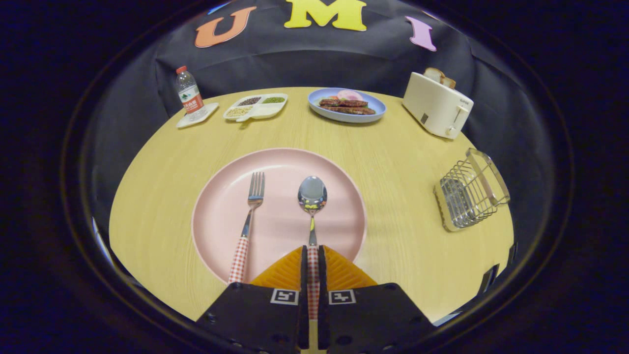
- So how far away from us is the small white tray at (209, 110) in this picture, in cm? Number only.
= 35.0
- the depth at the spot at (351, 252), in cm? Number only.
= 14.3
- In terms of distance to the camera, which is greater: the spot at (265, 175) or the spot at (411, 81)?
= spot at (411, 81)
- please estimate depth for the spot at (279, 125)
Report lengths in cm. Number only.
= 31.1
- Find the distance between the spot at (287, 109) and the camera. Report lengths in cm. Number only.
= 36.4
